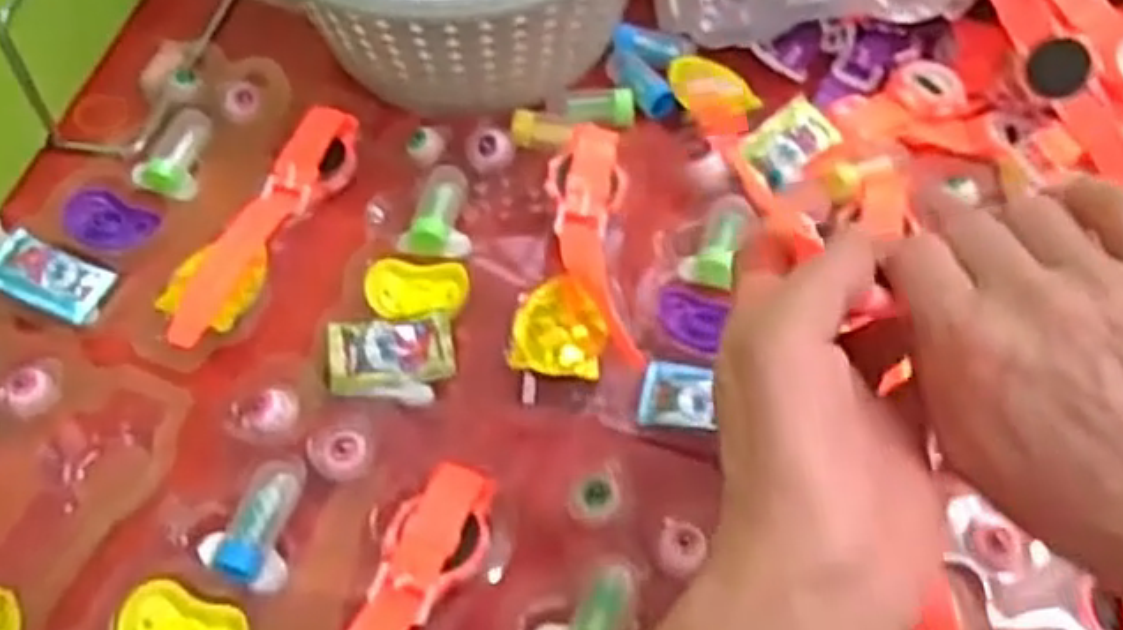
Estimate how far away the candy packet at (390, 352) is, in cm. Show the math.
Edge pixels: (325, 364), (455, 356)
Actual size ≈ 5.7 cm
Size in the image = √((455 − 325)² + (364 − 356)²) = 130 px
Focal length ≈ 1090 px
Depth = focal length × actual size / size in the image = 1090 × 5.7 / 130 = 47.8 cm
